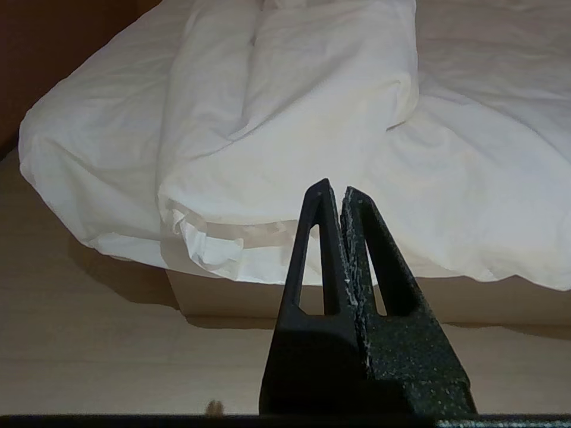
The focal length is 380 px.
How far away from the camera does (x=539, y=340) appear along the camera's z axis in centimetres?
92.3

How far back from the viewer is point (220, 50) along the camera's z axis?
0.577 meters

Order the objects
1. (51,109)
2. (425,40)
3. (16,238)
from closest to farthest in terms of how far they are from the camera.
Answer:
(51,109), (425,40), (16,238)

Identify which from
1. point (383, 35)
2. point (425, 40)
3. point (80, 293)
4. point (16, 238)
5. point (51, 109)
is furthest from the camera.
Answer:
point (16, 238)

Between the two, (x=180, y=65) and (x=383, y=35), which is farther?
(x=180, y=65)

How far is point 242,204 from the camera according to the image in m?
0.499

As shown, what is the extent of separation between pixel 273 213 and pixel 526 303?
0.739 metres

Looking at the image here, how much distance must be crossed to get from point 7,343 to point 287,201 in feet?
2.946

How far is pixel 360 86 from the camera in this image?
483mm

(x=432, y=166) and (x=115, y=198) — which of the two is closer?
(x=432, y=166)

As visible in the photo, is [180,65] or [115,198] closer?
[180,65]

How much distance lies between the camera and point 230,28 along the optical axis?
2.011ft

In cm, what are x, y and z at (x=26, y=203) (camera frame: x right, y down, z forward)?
(-87.0, -3.5, 134.5)

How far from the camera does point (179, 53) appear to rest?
589 millimetres

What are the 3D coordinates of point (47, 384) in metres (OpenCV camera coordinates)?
(-0.541, 0.390, 0.904)

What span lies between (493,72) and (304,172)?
419 mm

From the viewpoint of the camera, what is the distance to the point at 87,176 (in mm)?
671

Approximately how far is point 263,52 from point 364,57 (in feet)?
0.472

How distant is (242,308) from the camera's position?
3.177 ft

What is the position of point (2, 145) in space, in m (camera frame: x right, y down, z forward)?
(-1.089, -0.265, 1.545)

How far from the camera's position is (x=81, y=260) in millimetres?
1162

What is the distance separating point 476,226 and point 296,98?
12.62 inches

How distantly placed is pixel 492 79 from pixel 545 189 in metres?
0.221
